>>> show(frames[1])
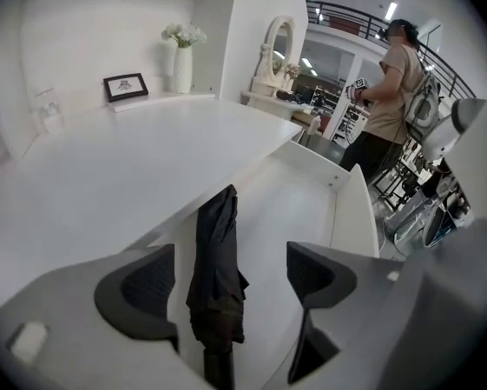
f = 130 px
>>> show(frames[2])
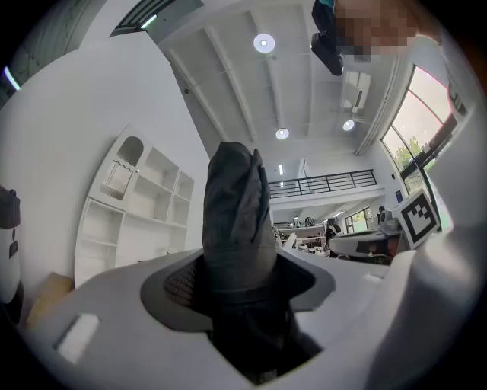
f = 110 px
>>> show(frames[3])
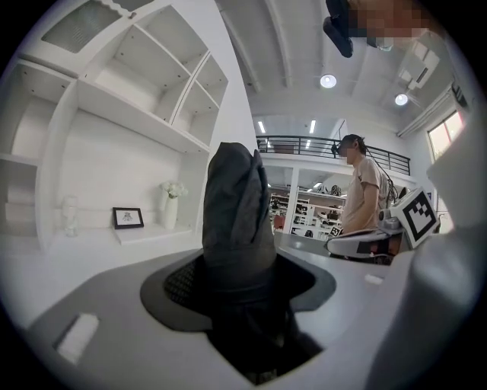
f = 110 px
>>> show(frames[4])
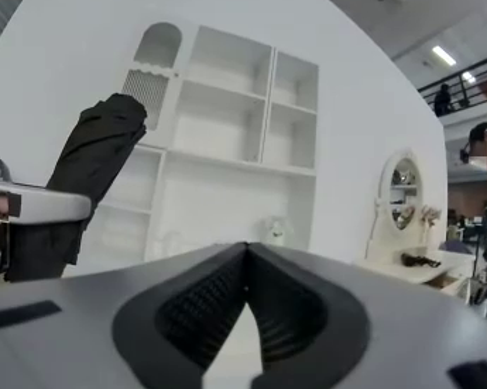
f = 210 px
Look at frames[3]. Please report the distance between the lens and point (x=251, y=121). 191.6cm
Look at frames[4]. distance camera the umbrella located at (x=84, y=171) 19.1cm
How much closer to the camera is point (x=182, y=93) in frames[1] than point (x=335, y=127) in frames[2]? 406.6cm
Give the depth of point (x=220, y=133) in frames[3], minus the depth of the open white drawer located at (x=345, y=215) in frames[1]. 86.9cm
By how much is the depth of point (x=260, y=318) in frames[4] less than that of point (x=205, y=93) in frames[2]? 383.4cm
